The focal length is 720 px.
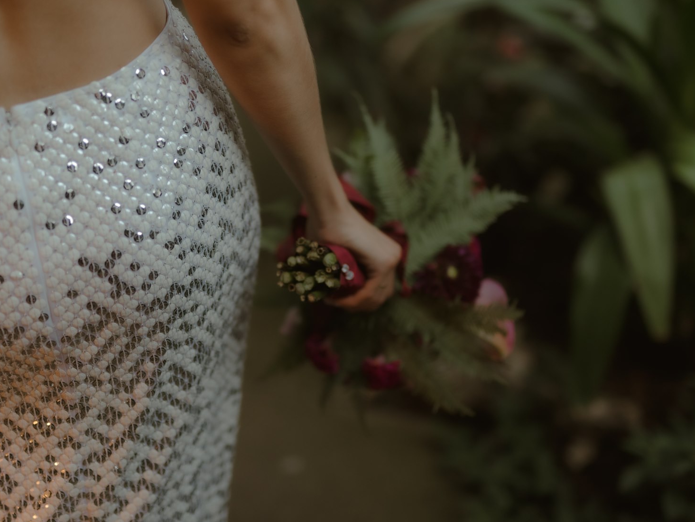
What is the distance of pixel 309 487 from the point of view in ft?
6.39

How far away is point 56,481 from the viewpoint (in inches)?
29.3

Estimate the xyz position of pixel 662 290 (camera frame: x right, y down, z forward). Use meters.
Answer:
(0.71, 0.07, 1.64)

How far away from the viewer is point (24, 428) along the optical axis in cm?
72

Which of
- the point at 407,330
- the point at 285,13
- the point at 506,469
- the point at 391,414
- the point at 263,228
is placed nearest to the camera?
the point at 285,13

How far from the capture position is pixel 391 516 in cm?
186

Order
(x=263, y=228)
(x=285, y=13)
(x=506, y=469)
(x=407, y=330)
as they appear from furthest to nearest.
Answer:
1. (x=506, y=469)
2. (x=263, y=228)
3. (x=407, y=330)
4. (x=285, y=13)

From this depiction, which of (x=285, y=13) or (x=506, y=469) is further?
(x=506, y=469)

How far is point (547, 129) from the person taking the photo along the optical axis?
214 cm

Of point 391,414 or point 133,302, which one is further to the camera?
point 391,414

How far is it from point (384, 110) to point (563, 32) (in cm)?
66

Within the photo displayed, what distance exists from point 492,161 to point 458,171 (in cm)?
138

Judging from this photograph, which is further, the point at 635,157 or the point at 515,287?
the point at 515,287

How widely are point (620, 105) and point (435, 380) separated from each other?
154 cm

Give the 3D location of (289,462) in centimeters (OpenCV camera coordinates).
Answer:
(-16, 57, 203)

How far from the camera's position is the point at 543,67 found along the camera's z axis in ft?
6.76

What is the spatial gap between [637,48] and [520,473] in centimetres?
110

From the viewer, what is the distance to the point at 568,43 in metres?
2.36

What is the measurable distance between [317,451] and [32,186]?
1578 millimetres

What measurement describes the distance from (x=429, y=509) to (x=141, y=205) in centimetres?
145

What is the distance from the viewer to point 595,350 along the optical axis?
69.4 inches

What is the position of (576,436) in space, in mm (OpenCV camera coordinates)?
(623, 479, 1985)

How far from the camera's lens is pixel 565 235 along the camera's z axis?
2.31 m
